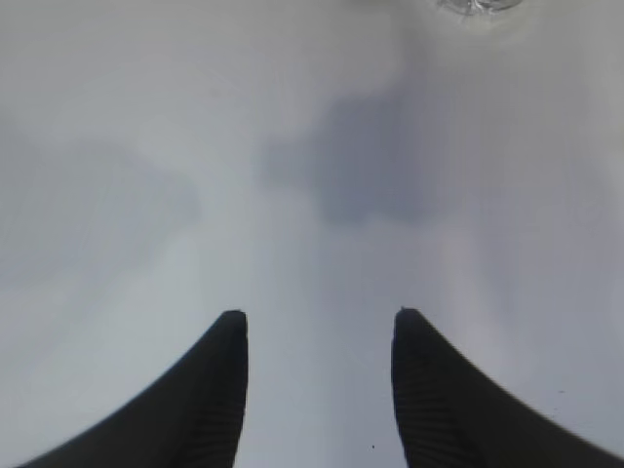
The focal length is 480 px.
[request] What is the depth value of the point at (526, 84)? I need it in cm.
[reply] 26.3 cm
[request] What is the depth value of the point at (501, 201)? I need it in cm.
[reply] 26.0 cm
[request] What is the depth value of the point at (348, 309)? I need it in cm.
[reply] 25.0 cm
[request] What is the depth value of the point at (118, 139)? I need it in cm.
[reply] 23.6 cm
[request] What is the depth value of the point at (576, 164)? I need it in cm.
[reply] 26.6 cm
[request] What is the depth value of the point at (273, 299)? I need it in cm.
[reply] 24.5 cm
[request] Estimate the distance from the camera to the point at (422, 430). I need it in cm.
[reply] 9.4 cm
